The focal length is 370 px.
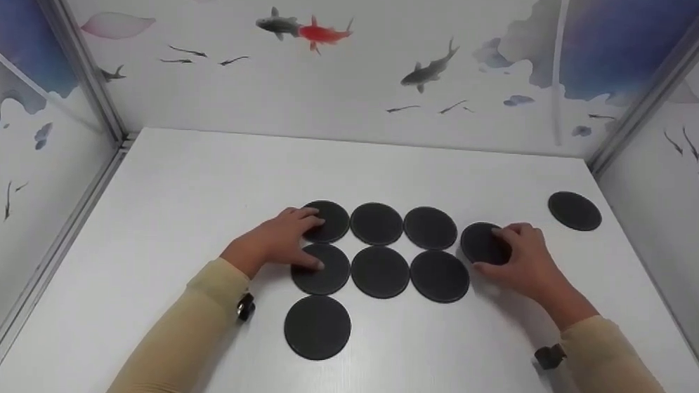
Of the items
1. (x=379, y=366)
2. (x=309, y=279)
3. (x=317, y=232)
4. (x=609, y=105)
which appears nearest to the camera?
(x=379, y=366)

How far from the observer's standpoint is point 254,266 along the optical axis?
0.573 m

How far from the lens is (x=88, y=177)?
2.726 feet

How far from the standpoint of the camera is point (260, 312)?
0.622 m

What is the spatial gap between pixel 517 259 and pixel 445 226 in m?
0.183

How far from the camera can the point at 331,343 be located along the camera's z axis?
0.591m

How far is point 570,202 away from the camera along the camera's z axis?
856 mm

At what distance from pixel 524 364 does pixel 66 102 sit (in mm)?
995

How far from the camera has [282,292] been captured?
2.127 ft

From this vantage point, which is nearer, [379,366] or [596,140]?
[379,366]

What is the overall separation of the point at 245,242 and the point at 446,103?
0.559 meters

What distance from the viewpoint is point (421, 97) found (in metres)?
0.864

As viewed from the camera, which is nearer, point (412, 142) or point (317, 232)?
point (317, 232)

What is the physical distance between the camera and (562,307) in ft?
1.846

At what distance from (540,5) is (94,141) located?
3.220 ft

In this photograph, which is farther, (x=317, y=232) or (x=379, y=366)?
(x=317, y=232)

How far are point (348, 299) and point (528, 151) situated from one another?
2.079 ft

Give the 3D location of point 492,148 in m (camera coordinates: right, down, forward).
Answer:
(0.366, -0.121, 0.975)

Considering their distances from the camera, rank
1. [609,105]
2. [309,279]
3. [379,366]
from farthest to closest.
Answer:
[609,105] > [309,279] > [379,366]

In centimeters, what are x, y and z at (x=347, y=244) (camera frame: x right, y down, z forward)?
(-0.4, 9.4, 72.7)

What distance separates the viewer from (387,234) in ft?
2.473

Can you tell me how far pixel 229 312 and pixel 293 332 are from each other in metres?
0.119

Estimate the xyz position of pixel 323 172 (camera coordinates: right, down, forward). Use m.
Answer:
(-0.091, -0.084, 1.295)
